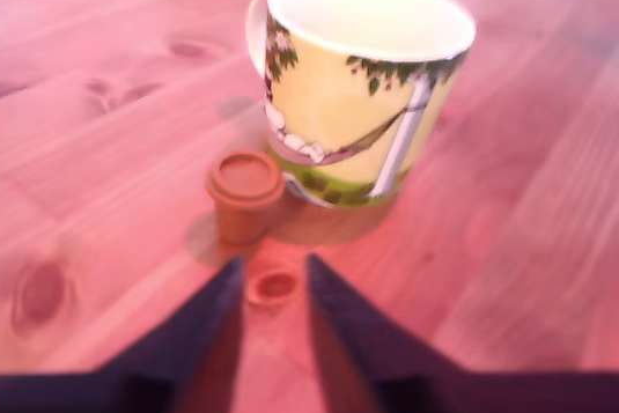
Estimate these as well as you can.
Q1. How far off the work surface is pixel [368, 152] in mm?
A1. 36 millimeters.

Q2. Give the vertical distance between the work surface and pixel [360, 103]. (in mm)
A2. 59 millimeters.

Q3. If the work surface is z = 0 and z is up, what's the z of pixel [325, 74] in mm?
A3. 68 millimeters.

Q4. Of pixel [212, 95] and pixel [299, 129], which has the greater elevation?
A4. Pixel [299, 129].

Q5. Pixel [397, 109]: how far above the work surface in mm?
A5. 57 millimeters.

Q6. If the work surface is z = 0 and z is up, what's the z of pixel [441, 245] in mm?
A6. 0 millimeters.

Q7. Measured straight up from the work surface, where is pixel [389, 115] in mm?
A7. 55 millimeters.

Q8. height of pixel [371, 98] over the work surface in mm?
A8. 62 millimeters.

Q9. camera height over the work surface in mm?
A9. 164 millimeters.

